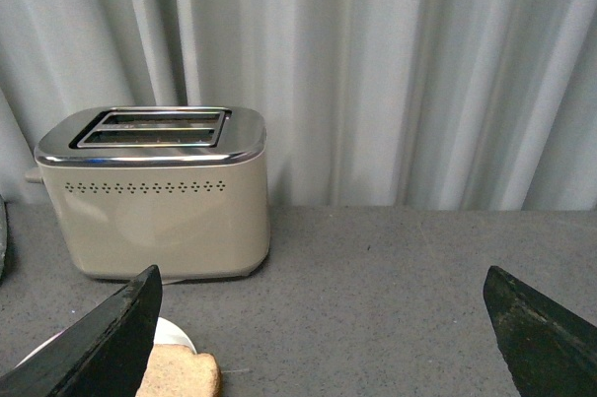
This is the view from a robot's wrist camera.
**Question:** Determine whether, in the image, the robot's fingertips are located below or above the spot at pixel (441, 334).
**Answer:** The robot's fingertips appear above the spot at pixel (441, 334) in the image.

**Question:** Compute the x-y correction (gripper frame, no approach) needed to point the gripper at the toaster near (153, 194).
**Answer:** Move the gripper 145 millimeters to the left and 143 millimeters down.

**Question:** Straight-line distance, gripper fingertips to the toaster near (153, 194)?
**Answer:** That's about 344 millimeters.

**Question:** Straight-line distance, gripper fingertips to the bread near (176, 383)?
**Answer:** That's about 307 millimeters.

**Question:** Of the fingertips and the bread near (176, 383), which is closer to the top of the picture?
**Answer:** The fingertips are nearer the top of the picture than the bread near (176, 383).

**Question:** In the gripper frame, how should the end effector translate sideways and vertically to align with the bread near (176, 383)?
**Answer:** In the end effector's frame, pointing the fingers straight at the bread near (176, 383) calls for a shift of 103 millimeters to the left and 254 millimeters down.

